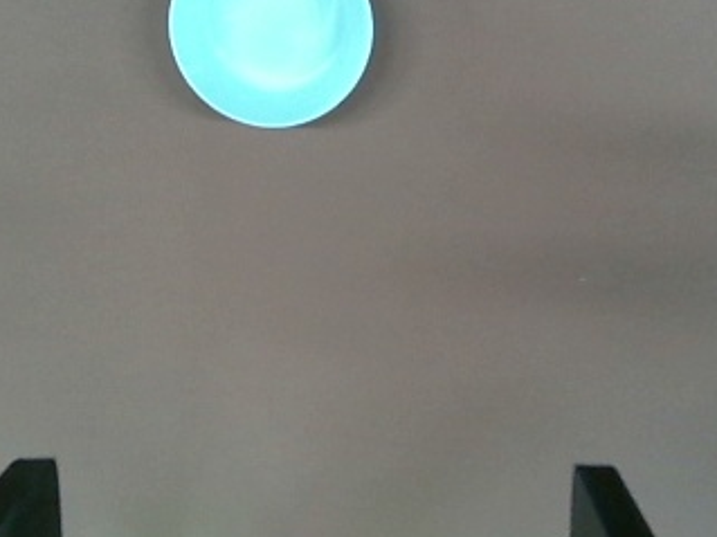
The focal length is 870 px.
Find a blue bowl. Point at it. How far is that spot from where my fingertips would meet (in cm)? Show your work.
Where the fingertips would meet: at (323, 484), depth ≈ 16.4 cm
Blue bowl: at (273, 28), depth ≈ 55.4 cm
Ahead = object depth - fingertip depth = 55.4 - 16.4 = 39.0 cm
Right of the fingertips ≈ -5.8 cm
Down from the fingertips ≈ -14.8 cm
Straight-line distance = √(ahead² + right² + down²) = √(39.0² + (-5.8)² + (-14.8)²) = 42.1 cm
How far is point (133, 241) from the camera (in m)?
0.594
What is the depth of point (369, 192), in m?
0.590
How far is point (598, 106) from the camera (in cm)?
57.6
